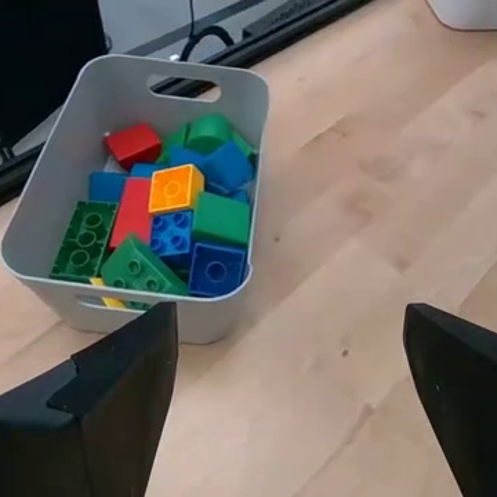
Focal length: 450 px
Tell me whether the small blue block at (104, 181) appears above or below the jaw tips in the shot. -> In the shot, the small blue block at (104, 181) is above the jaw tips.
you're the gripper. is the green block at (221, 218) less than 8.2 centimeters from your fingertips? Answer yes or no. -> no
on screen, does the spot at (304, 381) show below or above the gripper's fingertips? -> The spot at (304, 381) appears below the gripper's fingertips in the picture.
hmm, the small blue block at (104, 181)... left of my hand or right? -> Left, no doubt.
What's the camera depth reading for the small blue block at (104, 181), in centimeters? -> 35 centimeters.
